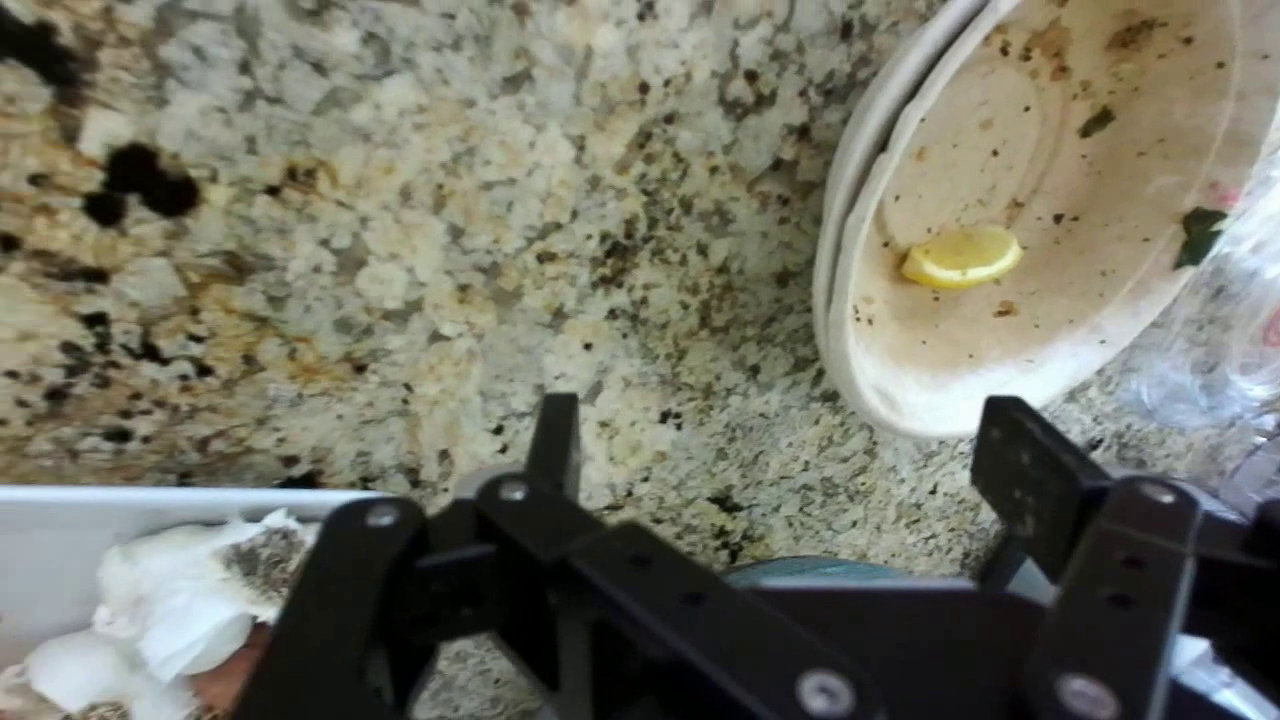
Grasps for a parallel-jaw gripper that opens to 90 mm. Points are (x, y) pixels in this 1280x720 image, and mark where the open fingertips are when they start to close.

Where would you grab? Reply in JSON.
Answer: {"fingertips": [[956, 295], [981, 204]]}

